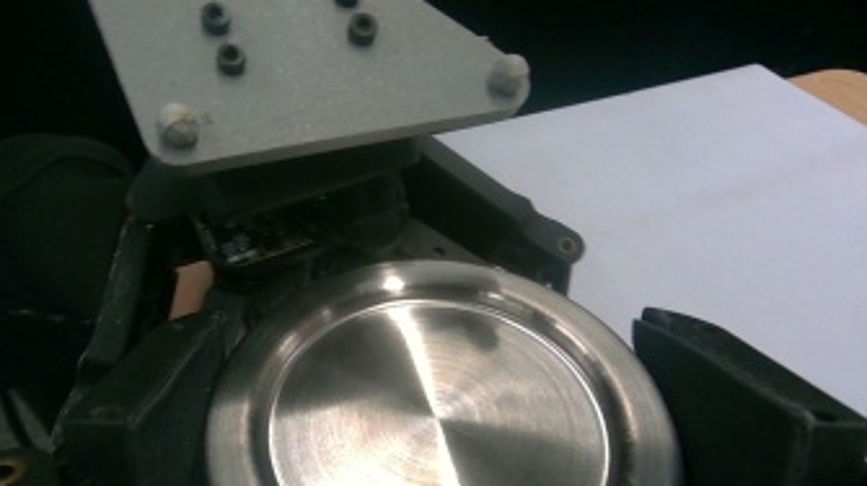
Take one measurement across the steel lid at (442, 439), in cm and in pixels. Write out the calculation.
Real size ≈ 6.5 cm
Endpoints: (205, 439), (674, 439)
Size in pixels = 674 - 205 = 469 px
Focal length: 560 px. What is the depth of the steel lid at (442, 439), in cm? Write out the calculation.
Depth = focal length · real size / size in pixels = 560 · 6.5 / 469 = 7.8 cm
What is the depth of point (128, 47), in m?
0.082
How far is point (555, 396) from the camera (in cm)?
8.1
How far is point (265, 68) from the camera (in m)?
0.083
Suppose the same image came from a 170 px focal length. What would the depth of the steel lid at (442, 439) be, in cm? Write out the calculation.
Depth = focal length · real size / size in pixels = 170 · 6.5 / 469 = 2.4 cm
